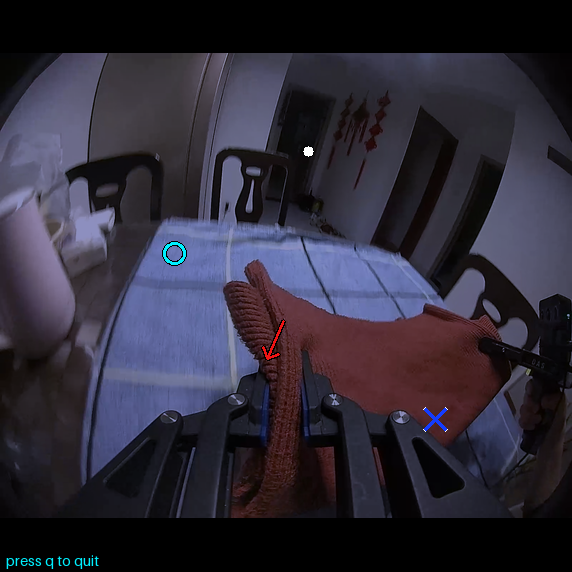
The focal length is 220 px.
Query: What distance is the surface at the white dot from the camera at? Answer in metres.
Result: 3.072 m
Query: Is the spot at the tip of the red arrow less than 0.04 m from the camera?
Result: nope
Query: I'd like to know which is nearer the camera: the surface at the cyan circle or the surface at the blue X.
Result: the surface at the blue X
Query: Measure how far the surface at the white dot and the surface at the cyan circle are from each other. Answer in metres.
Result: 3.671 m
